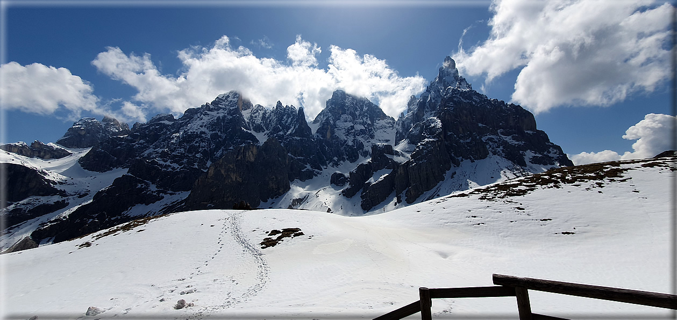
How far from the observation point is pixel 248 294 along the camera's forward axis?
13.1m

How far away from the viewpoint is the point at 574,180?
4116 centimetres

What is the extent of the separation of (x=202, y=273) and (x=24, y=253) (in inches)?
993

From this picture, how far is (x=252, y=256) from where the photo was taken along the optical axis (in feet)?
69.5

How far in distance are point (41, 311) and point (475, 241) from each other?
32.4 m

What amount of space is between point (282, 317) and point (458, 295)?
7.29 m

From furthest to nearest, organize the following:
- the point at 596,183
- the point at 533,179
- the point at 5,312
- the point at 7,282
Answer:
the point at 533,179 > the point at 596,183 > the point at 7,282 > the point at 5,312

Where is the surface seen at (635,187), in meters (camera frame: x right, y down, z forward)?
(39.50, 3.68, 34.38)

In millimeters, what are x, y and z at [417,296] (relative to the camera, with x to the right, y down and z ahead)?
(3885, 6699, 12695)

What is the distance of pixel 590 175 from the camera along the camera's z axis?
42.6 metres

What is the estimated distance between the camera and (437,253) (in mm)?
24531

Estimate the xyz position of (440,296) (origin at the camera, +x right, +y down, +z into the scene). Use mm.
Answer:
(1962, 2643, 4988)

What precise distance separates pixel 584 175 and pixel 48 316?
207 feet

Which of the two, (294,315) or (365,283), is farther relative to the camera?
(365,283)

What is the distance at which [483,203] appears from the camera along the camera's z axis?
125ft

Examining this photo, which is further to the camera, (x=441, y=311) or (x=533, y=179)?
(x=533, y=179)

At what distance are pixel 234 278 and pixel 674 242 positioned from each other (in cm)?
3337

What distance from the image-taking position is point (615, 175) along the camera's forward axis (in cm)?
4050

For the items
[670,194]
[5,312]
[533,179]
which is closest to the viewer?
[5,312]

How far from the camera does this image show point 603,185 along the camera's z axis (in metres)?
36.9

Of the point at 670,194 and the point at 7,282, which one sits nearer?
the point at 7,282

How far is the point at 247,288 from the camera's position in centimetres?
1422

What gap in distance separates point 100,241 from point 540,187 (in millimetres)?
60199
